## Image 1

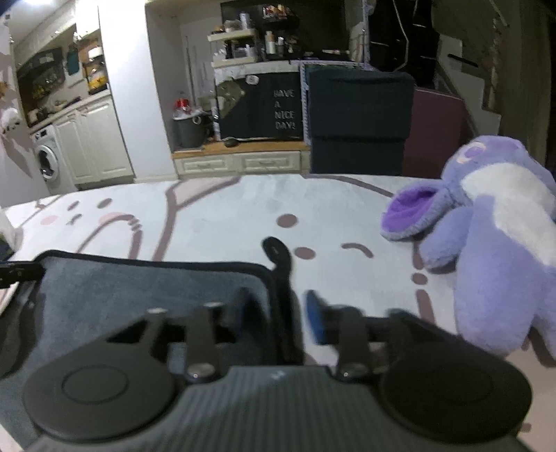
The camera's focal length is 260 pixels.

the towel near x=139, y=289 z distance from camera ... 17.8 cm
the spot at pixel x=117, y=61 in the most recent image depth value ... 130.5 cm
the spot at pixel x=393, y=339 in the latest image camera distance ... 6.9 cm
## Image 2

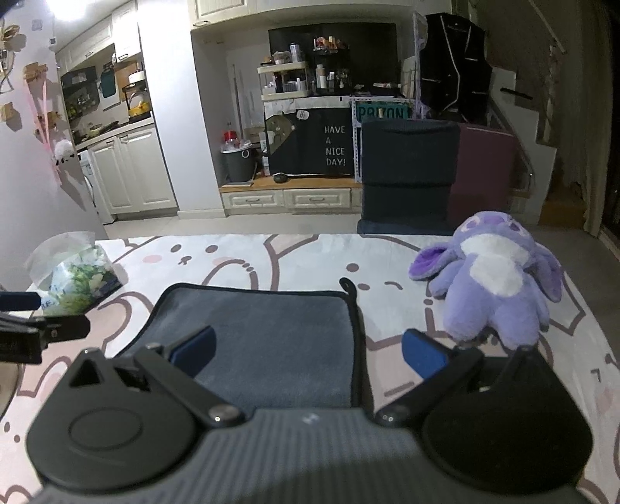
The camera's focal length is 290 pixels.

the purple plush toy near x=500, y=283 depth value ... 29.2 cm
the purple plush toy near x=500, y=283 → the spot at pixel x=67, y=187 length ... 135.7 cm
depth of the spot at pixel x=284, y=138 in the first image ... 177.7 cm
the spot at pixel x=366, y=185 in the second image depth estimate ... 106.2 cm
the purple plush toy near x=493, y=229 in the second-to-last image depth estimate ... 12.8 cm
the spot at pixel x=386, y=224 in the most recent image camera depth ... 113.8 cm
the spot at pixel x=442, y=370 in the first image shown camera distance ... 4.9 cm
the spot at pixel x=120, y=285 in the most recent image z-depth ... 45.3 cm
